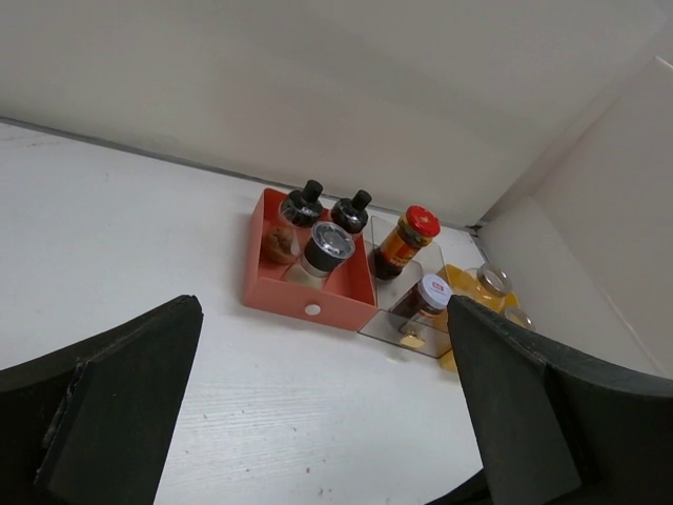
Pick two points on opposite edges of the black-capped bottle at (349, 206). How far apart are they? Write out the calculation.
Actual size ≈ 5.1 cm
Opposite edges: (340, 200), (367, 218)
Apparent size = √((367 − 340)² + (218 − 200)²) = 32 px
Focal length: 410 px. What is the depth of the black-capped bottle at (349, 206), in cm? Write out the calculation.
Distance from the camera = focal length × actual size ÷ apparent size = 410 × 5.1 ÷ 32 = 65.3 cm
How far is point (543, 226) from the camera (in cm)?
97.6
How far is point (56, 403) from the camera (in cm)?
7.1
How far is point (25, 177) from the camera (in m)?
0.517
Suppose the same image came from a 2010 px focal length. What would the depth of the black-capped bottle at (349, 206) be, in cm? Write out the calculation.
Distance from the camera = focal length × actual size ÷ apparent size = 2010 × 5.1 ÷ 32 = 320.3 cm
